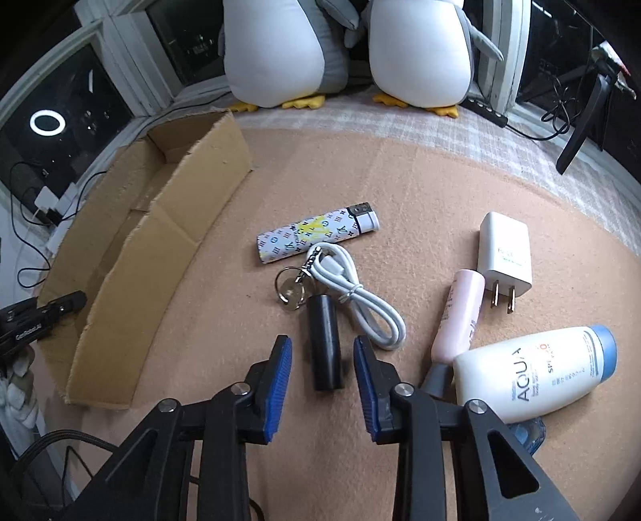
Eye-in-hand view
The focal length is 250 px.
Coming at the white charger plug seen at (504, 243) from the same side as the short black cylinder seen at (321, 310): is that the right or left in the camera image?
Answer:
Left
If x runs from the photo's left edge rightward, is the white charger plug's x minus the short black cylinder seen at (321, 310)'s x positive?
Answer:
Yes
